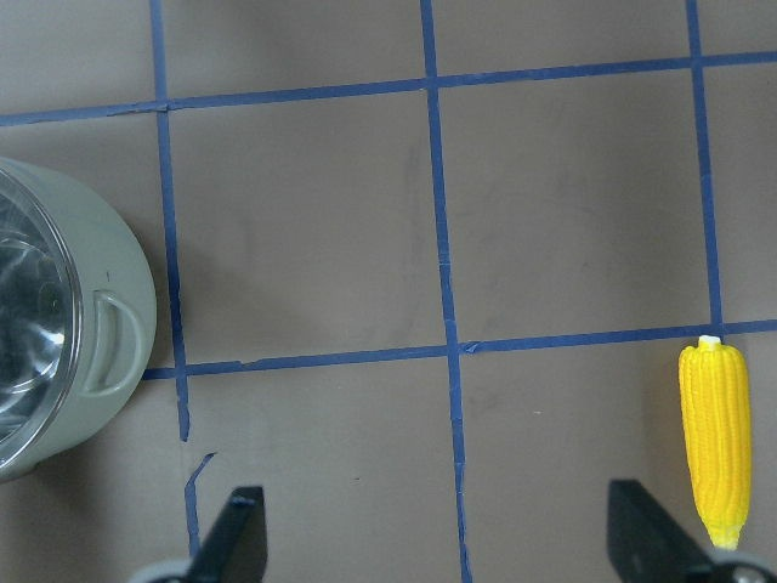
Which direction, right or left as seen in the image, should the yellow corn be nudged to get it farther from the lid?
Right.

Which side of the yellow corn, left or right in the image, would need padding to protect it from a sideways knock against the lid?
Left.

